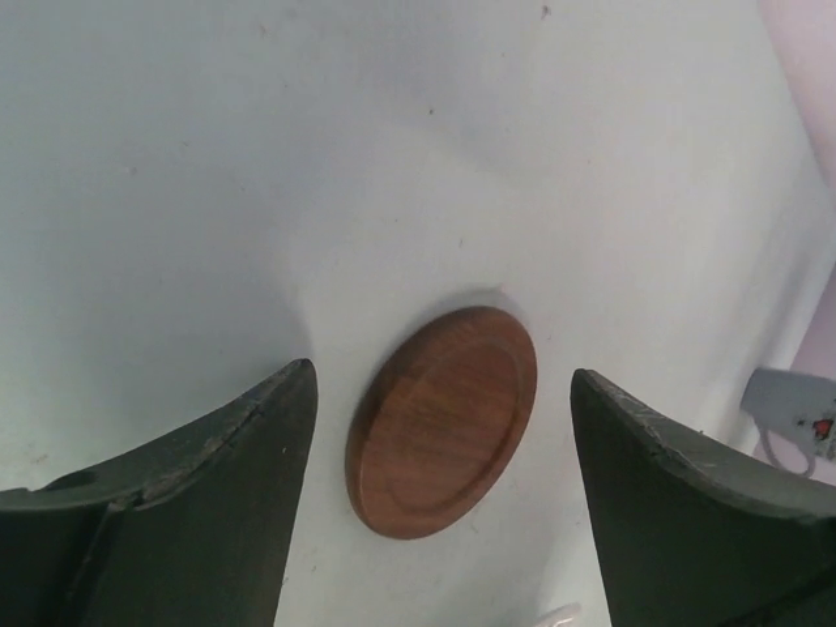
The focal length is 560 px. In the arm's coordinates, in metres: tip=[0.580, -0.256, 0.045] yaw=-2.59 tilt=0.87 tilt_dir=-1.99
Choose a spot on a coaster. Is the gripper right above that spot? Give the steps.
Coaster: pixel (444, 410)
Where the gripper would land: (372, 344)
Offset right in the picture ≈ 0.025 m
Offset up in the picture ≈ -0.034 m
Picture right, in the arm's axes = (cos(yaw), sin(yaw)) = (cos(-2.59), sin(-2.59)) = (-0.852, -0.524)
Picture up, in the arm's axes = (-sin(yaw), cos(yaw)) = (0.524, -0.852)
Move = offset right × picture right + offset up × picture up = 0.025 × (-0.852, -0.524) + (-0.034) × (0.524, -0.852) = (-0.039, 0.016) m
New position = tip + move = (0.580, -0.256) + (-0.039, 0.016) = (0.541, -0.240) m
Distance to move = √((-0.039)² + 0.016²) = 0.042 m
Lined up (within 0.02 m)? 0.042 ≥ 0.02, so no
